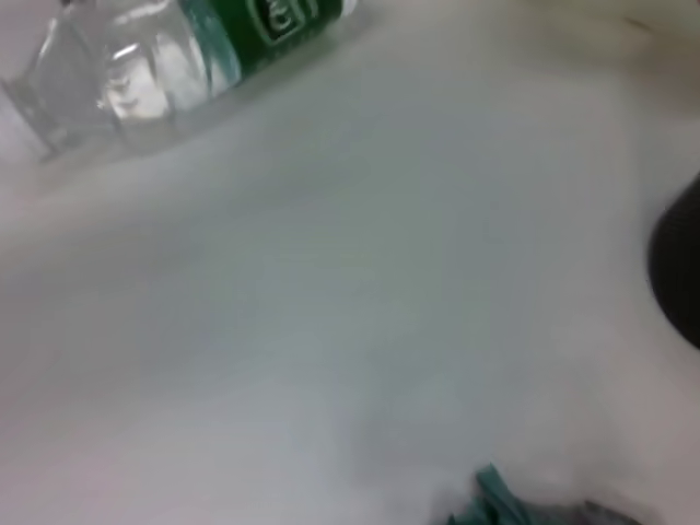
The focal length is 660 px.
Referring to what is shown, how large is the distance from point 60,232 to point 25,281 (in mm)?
24

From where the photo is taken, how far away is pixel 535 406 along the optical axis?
9.51 inches

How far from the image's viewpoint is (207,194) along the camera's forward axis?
277 mm

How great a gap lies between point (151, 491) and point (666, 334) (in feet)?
0.644

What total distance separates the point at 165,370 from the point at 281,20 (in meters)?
0.143

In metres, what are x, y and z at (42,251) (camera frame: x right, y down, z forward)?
(-0.126, -0.005, 0.268)

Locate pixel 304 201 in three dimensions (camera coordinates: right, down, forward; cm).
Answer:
(-2.2, -2.6, 27.5)

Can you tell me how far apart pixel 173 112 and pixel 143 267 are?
65 millimetres

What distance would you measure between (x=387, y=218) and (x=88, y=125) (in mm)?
123

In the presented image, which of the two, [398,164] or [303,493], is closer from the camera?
[303,493]

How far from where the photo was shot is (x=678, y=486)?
0.231 m

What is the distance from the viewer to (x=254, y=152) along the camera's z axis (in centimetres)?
28.5

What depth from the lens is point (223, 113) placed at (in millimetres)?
293

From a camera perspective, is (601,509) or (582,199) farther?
(582,199)

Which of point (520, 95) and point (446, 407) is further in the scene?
point (520, 95)

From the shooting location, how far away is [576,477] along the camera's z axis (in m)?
0.232

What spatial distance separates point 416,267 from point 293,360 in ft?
0.199

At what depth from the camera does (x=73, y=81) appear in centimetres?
25.2

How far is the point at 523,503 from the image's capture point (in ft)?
0.751

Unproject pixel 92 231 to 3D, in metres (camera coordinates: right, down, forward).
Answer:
(-0.108, -0.013, 0.271)

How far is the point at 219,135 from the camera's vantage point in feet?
0.947
